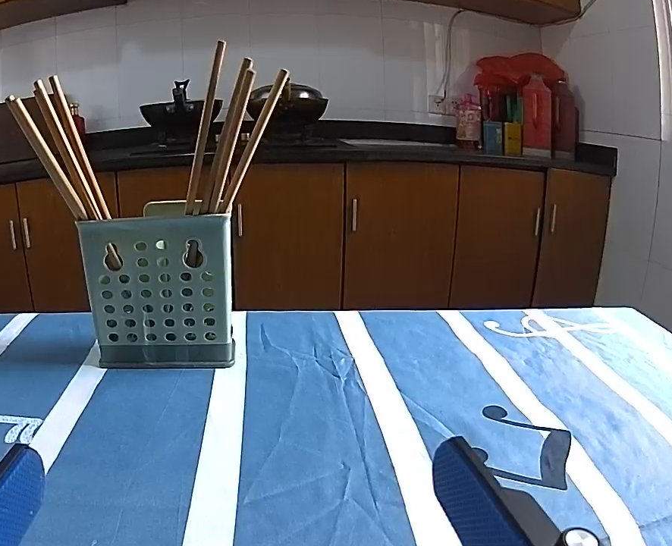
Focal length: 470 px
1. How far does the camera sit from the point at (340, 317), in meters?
Around 0.548 meters.
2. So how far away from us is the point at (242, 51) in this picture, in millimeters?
1893 millimeters.
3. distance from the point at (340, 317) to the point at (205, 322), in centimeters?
Straight line: 18.8 centimeters.
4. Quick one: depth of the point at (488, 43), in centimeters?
Maybe 206.1 centimeters.
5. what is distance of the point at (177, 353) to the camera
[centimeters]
Its depth is about 40.9 centimeters.
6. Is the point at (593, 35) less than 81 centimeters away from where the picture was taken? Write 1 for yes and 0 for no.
0
